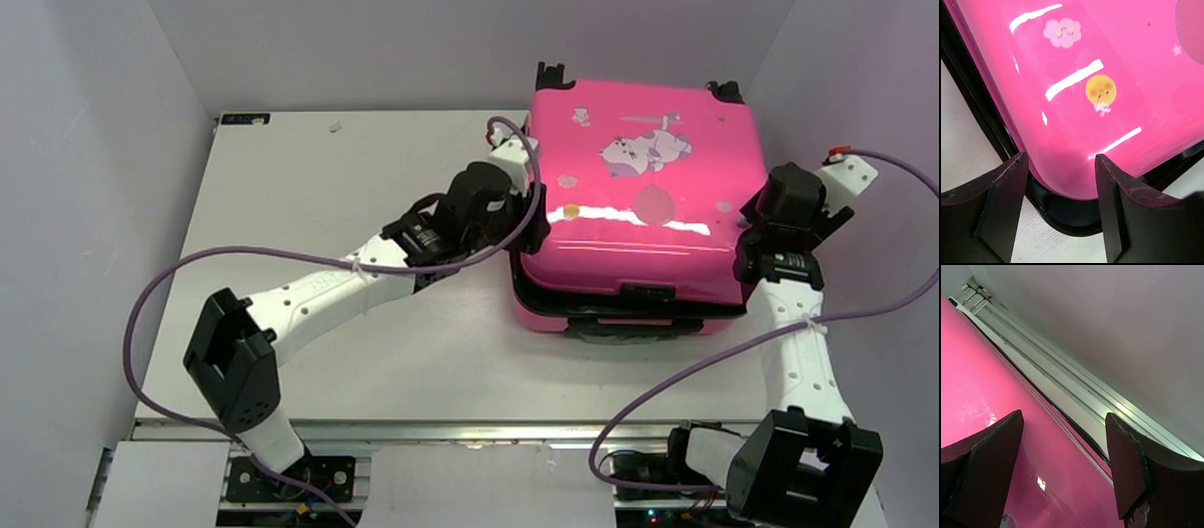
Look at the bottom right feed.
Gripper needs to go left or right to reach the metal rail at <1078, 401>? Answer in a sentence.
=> With respect to the fingers, the metal rail at <1078, 401> is located on the right.
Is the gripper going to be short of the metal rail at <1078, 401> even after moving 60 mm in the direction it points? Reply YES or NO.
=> YES
